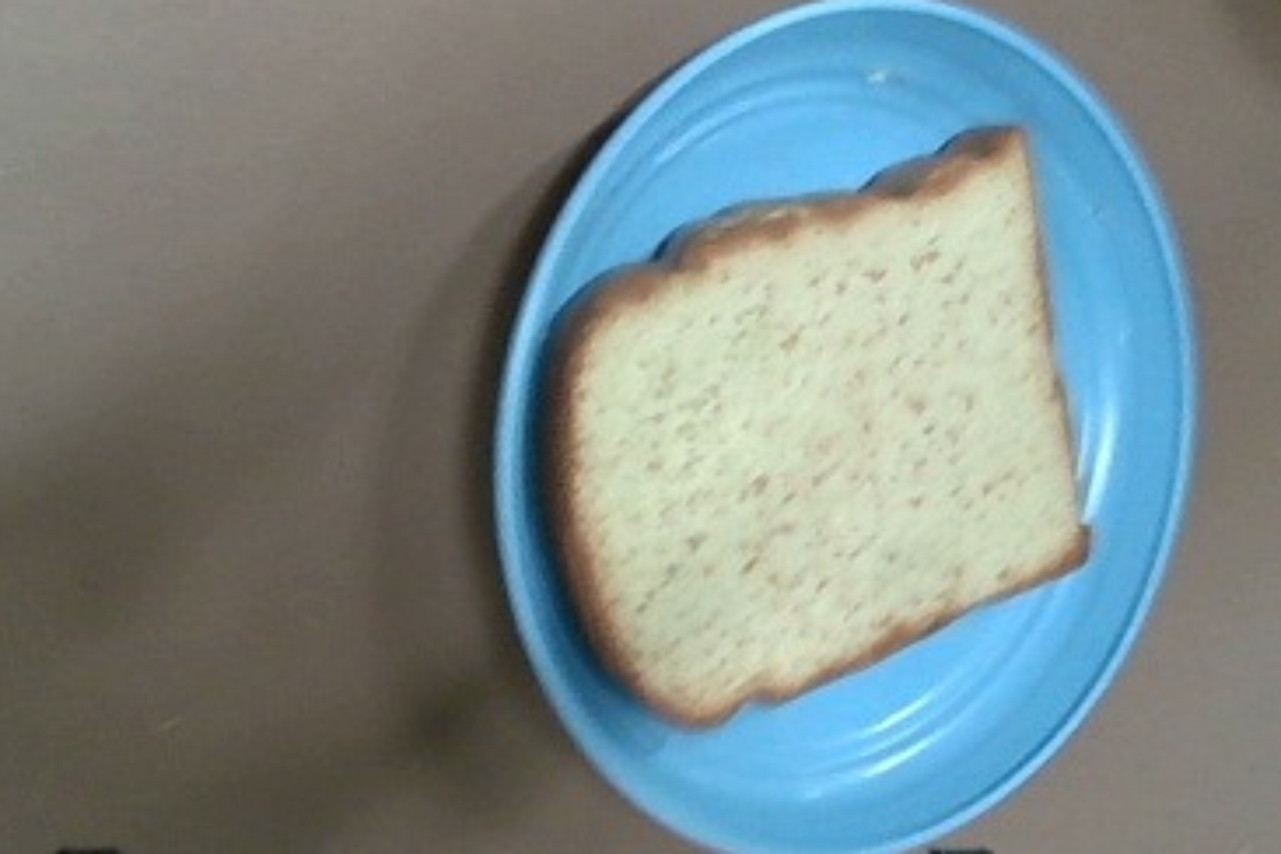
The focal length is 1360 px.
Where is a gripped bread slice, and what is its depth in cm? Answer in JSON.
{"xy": [803, 411], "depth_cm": 30.4}
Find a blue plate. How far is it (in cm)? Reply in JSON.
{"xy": [834, 89], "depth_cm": 31.5}
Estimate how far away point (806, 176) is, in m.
0.317
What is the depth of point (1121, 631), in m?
0.356
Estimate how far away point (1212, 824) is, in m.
0.417
